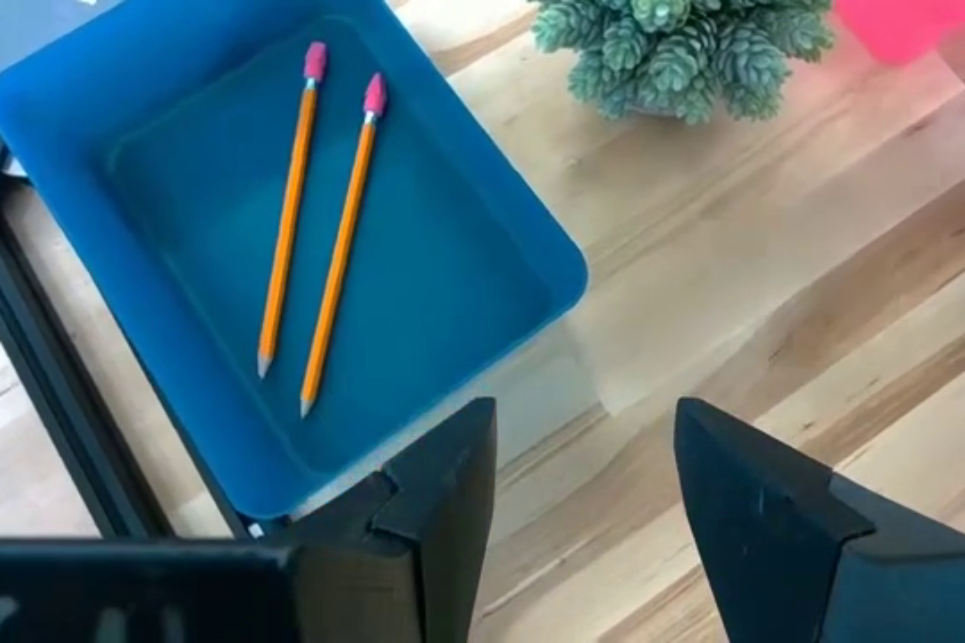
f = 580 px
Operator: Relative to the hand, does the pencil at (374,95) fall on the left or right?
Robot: Left
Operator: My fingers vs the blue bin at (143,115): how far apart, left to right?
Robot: Left: 24.4 centimeters
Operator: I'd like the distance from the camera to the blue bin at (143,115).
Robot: 33.4 centimeters
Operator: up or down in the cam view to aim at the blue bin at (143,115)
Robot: Up
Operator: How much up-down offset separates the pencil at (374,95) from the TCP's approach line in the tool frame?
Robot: Up: 6.7 centimeters
